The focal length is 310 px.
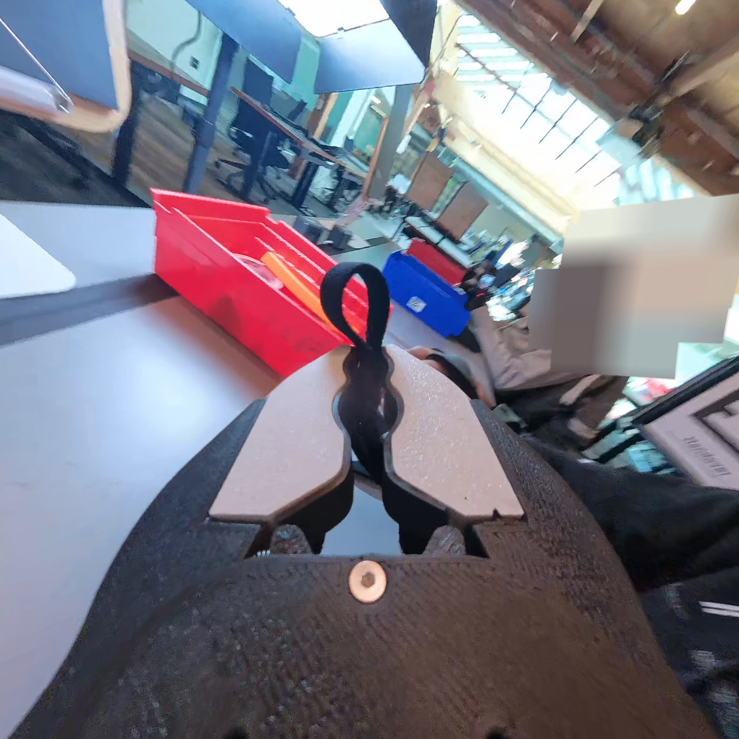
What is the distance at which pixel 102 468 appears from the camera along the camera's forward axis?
0.226m

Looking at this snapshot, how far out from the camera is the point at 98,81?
272 mm

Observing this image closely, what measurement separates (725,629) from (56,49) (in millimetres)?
720

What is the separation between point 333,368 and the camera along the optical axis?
10.8 centimetres

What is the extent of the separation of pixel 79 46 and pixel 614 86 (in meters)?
5.510

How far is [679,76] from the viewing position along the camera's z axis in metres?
3.203

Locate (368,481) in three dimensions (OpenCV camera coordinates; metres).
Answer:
(-0.001, 0.059, 0.163)

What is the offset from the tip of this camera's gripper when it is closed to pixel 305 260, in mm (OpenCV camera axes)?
(-111, -179, 392)

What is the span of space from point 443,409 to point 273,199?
13.848 ft

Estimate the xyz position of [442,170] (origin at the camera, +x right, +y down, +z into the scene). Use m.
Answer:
(0.528, -1.431, 2.232)

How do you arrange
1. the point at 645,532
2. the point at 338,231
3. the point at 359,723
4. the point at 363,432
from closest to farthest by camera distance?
the point at 359,723 < the point at 363,432 < the point at 645,532 < the point at 338,231

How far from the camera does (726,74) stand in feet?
9.641

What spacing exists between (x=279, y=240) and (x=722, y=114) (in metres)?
5.344

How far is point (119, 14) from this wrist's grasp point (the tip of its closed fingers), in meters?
0.398

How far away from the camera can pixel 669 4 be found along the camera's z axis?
282.0cm

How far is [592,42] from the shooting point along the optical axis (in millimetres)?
3548

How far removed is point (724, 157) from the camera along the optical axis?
348.9cm

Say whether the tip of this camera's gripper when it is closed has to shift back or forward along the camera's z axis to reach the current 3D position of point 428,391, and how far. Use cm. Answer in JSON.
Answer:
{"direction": "back", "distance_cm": 4.6}

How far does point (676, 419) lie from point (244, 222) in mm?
908

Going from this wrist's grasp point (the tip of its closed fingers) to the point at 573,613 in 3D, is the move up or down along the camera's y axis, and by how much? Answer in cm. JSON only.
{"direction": "down", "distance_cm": 4.6}

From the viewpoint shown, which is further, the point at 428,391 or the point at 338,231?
the point at 338,231

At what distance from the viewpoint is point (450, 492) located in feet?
0.223

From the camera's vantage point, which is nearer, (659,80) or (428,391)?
(428,391)

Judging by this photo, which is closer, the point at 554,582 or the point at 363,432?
the point at 554,582

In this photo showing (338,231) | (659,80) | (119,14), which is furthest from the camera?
(659,80)

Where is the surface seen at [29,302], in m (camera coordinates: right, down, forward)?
(-0.313, -0.062, 0.286)

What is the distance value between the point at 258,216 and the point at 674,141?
5325mm
